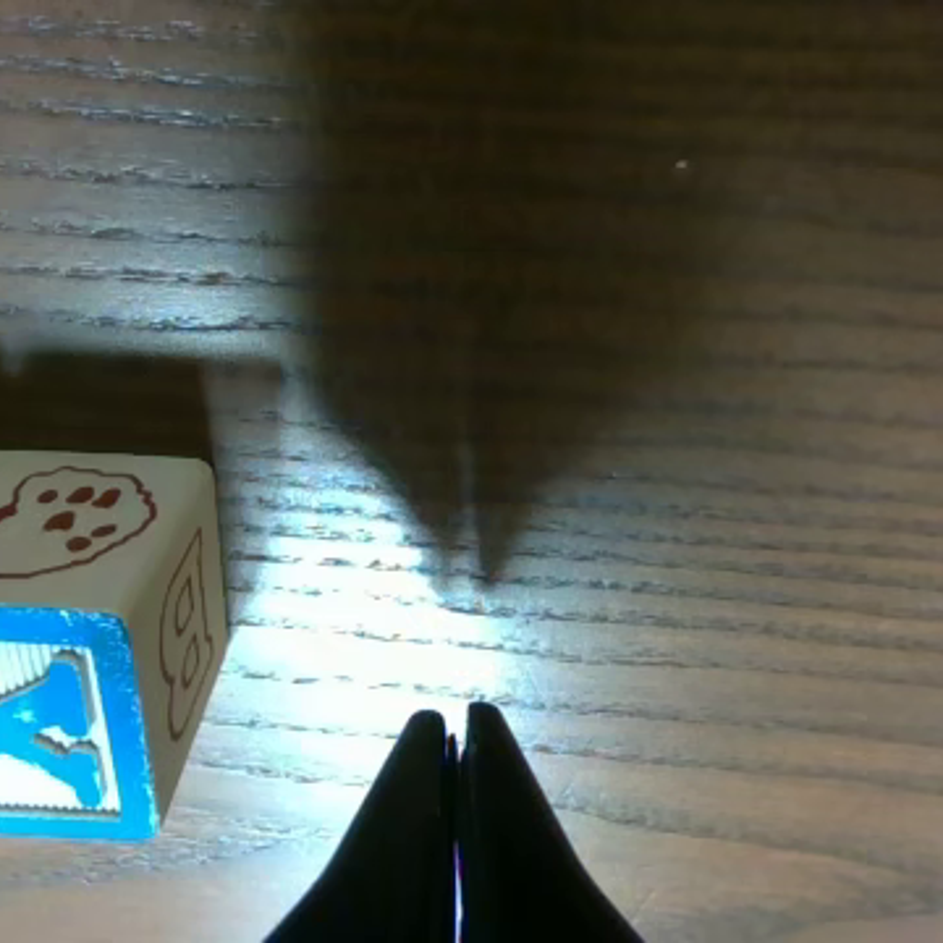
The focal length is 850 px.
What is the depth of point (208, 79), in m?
0.082
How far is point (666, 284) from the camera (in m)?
0.091
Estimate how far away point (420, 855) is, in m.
0.064
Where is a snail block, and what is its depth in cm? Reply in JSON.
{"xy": [14, 629], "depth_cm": 7.6}
